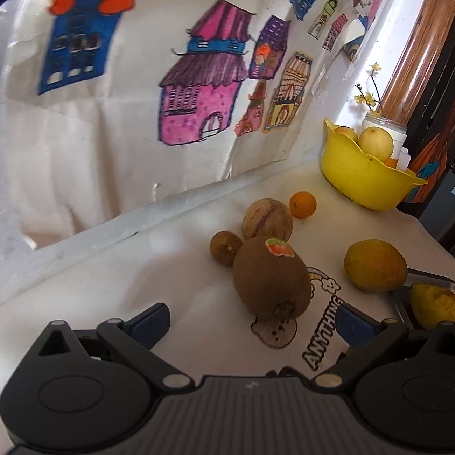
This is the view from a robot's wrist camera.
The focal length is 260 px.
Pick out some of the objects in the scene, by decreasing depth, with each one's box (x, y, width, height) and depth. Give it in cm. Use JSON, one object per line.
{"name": "pale yellow round fruit", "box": [335, 126, 24, 17], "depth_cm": 39.9}
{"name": "yellow bowl", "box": [321, 119, 107, 92], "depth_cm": 37.8}
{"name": "white jar", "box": [362, 112, 45, 51], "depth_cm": 35.2}
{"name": "pale yellow round fruit", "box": [357, 127, 37, 36], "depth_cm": 32.5}
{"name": "small orange fruit", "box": [289, 191, 28, 27], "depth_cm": 30.2}
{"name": "small brown round fruit", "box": [242, 198, 51, 43], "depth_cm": 22.6}
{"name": "small brown round fruit", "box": [210, 231, 33, 36], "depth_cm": 19.9}
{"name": "brown kiwi fruit", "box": [233, 236, 79, 84], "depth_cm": 15.5}

